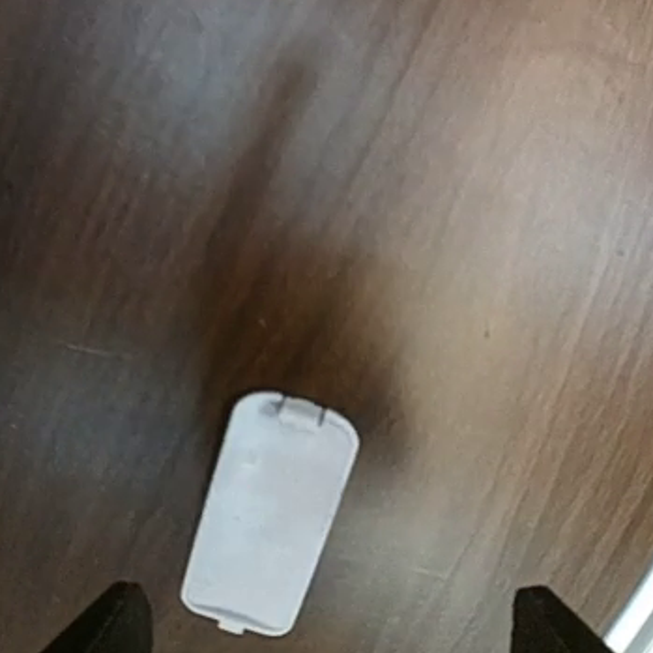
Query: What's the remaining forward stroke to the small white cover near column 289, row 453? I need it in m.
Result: 0.042 metres.
